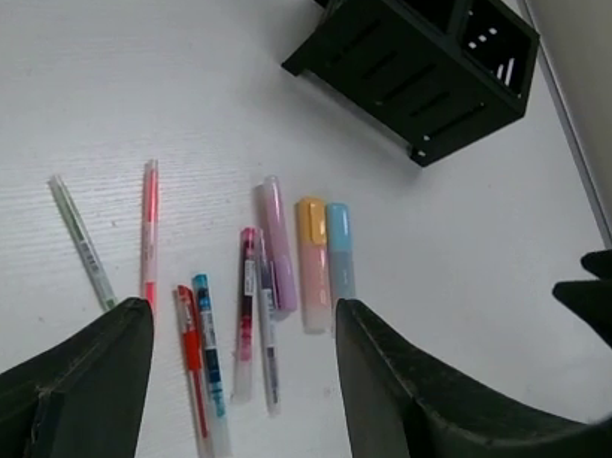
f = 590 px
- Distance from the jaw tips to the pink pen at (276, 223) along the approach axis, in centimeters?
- Approx. 24.8 cm.
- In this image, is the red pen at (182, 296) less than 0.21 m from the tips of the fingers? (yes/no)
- No
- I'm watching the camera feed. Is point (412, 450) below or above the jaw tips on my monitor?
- Point (412, 450) appears below the jaw tips in the image.
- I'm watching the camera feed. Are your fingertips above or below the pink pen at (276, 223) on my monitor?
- In the photo, the fingertips are below the pink pen at (276, 223).
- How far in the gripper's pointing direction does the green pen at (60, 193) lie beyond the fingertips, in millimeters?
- Around 218 mm forward.
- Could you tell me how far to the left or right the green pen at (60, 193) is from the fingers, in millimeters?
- Looks like 144 mm left.
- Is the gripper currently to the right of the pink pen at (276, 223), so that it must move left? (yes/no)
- No
